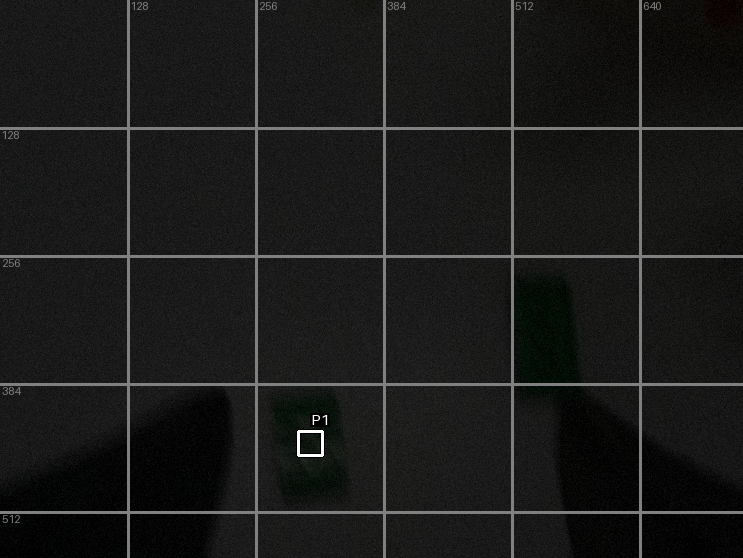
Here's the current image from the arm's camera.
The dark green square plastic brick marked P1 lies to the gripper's left.
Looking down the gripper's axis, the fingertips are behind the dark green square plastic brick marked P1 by 9.2 centimeters.
